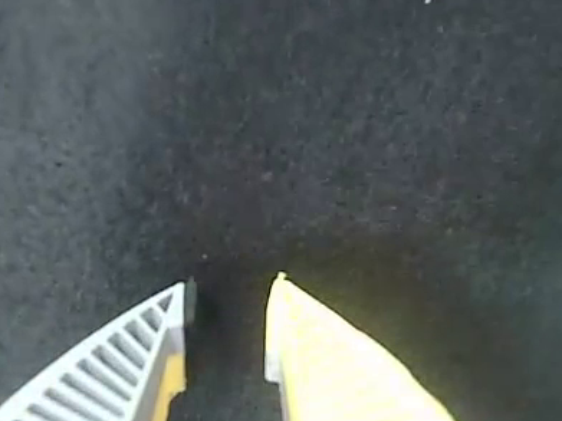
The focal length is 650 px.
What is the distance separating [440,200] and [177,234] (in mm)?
48

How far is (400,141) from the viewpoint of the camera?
11.8 centimetres

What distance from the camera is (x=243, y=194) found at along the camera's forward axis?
0.401ft

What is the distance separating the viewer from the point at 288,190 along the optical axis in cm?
12.2

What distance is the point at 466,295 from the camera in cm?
12.1

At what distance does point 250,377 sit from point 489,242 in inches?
2.02

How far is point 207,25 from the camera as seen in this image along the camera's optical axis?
118 mm

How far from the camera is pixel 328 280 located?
4.79 inches

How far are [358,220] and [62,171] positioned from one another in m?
0.056

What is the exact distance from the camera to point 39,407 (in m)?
0.091

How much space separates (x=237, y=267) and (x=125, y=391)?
34 millimetres

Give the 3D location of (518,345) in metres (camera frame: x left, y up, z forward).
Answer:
(-0.045, -0.025, 0.126)

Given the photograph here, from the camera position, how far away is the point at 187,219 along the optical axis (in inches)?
4.75

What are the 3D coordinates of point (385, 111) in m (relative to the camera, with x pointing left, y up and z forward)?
(-0.019, 0.018, 0.118)

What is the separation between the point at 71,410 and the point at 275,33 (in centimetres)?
7.2

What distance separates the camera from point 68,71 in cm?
11.9

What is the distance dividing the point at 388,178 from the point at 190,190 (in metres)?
0.036

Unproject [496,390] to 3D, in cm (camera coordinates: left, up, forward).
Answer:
(-4.1, -3.4, 12.8)
